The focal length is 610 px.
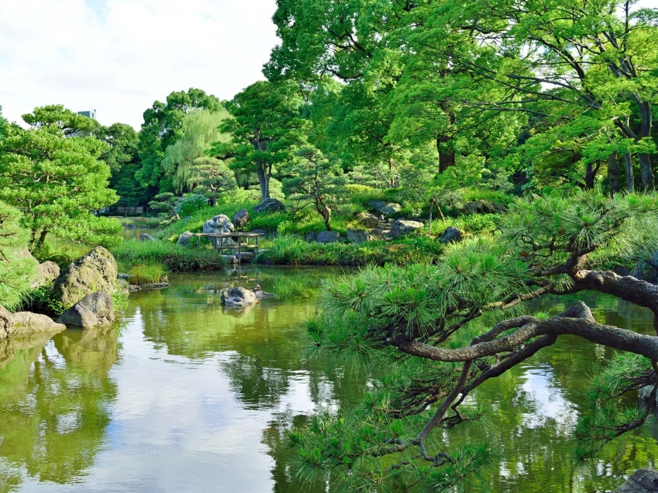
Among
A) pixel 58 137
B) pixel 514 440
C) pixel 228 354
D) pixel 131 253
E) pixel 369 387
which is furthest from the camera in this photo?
pixel 131 253

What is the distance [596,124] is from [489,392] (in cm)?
791

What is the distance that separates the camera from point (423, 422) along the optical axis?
4084mm

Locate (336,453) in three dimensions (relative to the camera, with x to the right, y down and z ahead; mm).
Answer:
(39, 1094, 3203)

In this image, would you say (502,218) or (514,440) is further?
(514,440)

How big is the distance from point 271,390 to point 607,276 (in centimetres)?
417

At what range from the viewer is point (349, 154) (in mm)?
21410

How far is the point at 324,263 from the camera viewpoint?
63.8 feet

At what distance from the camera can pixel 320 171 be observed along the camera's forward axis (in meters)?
22.2

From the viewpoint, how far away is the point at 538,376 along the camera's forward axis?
714 cm

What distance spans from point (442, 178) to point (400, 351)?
43.0 ft

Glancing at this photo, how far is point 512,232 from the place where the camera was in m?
3.18

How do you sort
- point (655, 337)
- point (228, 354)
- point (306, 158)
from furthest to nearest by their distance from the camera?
point (306, 158)
point (228, 354)
point (655, 337)

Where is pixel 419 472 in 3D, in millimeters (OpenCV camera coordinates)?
(490, 1234, 3307)

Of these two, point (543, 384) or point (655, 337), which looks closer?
point (655, 337)

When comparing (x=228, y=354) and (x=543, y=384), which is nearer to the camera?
(x=543, y=384)

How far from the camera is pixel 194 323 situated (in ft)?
34.0

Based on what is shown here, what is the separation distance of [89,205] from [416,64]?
8.61 metres

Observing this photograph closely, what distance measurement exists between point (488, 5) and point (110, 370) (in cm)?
1108

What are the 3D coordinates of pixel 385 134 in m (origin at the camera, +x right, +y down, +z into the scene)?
(1.97, -3.89, 21.11)

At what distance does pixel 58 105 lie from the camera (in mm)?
13452

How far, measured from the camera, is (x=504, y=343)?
3.08 metres

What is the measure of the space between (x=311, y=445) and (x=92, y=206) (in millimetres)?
10840
